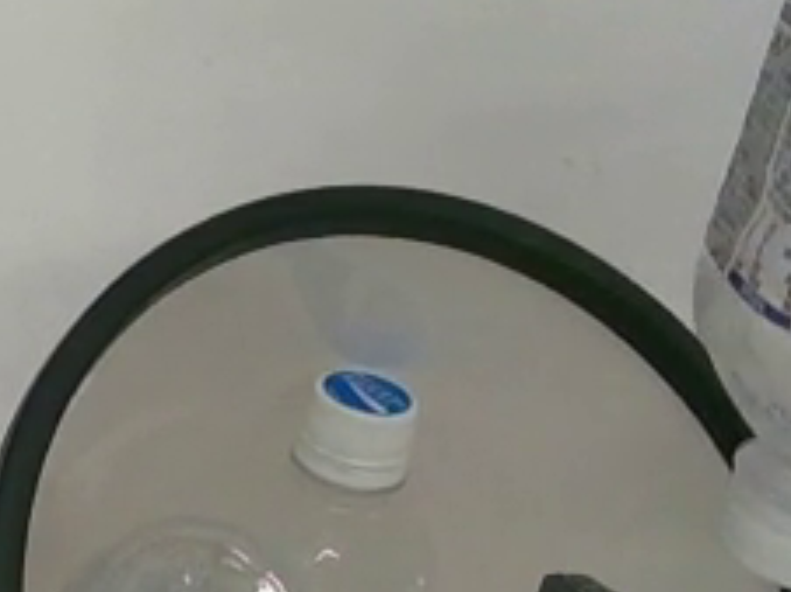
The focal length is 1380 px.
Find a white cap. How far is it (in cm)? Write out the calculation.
Position in the image: (358, 425)
Opposite edges: (340, 488), (379, 372)
Span in pixels = √((379 − 340)² + (488 − 372)²) = 122 px
True span ≈ 3.2 cm
Distance = focal length × true span / span in pixels = 1380 × 3.2 / 122 = 36.2 cm
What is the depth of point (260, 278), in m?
0.32
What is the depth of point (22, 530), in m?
0.27
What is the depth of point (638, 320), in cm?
33.5
